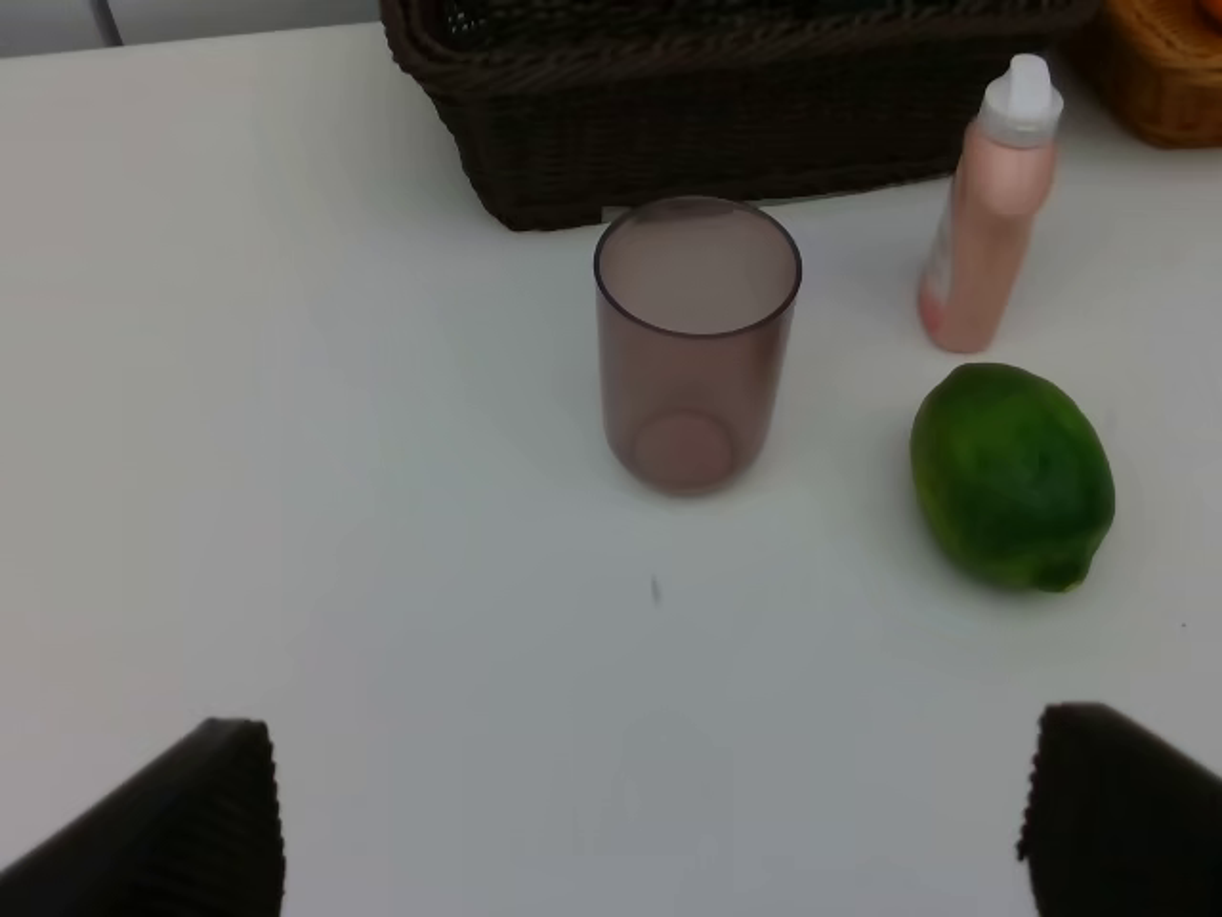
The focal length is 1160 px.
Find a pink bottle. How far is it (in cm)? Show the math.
Location: (991, 209)
Edge pixels: (949, 349), (1039, 57)
Apparent span = √((1039 − 949)² + (349 − 57)²) = 306 px
Real span ≈ 12.7 cm
Distance = focal length × real span ÷ apparent span = 1160 × 12.7 ÷ 306 = 48.1 cm
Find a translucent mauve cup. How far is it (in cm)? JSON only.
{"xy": [697, 344], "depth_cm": 39.1}
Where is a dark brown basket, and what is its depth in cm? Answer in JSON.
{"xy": [764, 134], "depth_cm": 52.8}
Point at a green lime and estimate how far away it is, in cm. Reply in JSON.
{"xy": [1012, 480], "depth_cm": 40.3}
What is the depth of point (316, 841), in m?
0.377
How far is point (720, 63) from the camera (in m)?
0.475
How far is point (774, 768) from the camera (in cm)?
39.2
